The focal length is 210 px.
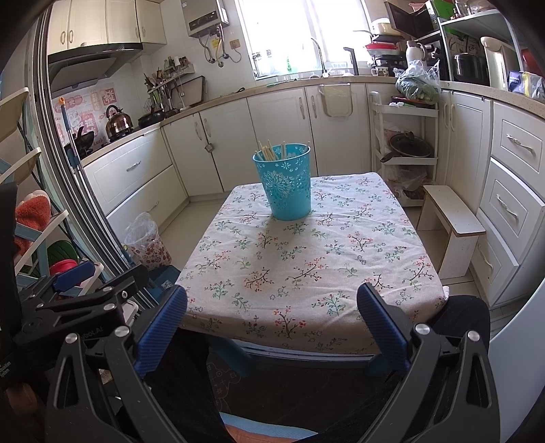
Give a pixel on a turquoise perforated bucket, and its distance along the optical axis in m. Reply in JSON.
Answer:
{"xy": [286, 182], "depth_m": 0.442}

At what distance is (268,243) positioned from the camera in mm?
454

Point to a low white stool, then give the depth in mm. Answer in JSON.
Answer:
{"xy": [449, 225], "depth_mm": 587}

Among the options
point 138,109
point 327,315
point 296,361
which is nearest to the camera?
point 327,315

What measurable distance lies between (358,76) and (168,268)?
158.6 cm

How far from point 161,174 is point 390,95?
167.4cm

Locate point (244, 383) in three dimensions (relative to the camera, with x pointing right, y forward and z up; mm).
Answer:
(-97, 560, -523)

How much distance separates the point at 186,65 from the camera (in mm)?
1389

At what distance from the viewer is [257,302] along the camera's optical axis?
32.9 centimetres

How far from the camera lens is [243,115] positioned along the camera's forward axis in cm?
122.2

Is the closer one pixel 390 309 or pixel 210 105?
pixel 390 309

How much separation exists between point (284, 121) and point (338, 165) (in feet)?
1.476

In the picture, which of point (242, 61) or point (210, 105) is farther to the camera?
point (242, 61)

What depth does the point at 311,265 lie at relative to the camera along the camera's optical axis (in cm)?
37.5

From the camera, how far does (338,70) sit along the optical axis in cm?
125.0

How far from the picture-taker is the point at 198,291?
14.59 inches

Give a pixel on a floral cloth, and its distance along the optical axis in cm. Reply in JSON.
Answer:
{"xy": [306, 259], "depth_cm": 39.2}

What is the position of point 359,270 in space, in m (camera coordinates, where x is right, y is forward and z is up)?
(0.151, 0.338, -0.073)

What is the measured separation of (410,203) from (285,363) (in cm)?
109.5

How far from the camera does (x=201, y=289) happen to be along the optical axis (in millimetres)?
373
